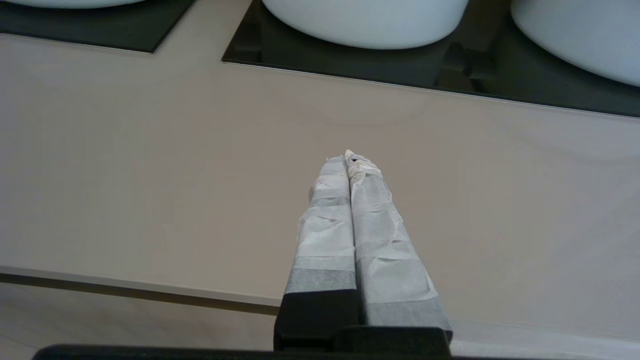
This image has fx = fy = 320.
1. counter visible? Return JSON.
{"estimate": true}
